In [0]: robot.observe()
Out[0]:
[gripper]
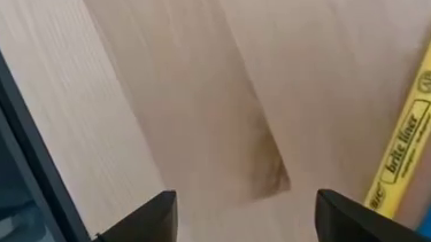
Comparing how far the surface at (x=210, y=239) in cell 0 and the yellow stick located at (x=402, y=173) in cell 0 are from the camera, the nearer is the yellow stick located at (x=402, y=173) in cell 0.
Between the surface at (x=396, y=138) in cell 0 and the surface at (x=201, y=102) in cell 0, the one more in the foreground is the surface at (x=396, y=138) in cell 0.
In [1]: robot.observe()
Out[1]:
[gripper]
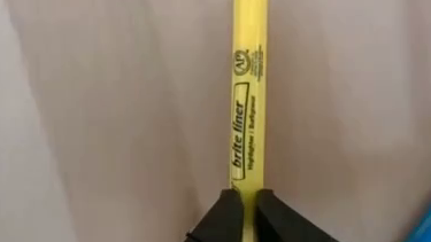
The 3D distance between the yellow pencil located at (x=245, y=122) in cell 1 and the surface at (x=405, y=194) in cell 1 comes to 5 cm.
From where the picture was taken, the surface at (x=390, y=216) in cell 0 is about 12 cm away.
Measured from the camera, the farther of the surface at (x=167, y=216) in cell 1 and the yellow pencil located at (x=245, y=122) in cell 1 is the surface at (x=167, y=216) in cell 1.
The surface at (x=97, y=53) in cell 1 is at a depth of 12 cm.
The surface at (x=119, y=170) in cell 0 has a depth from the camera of 15 cm.
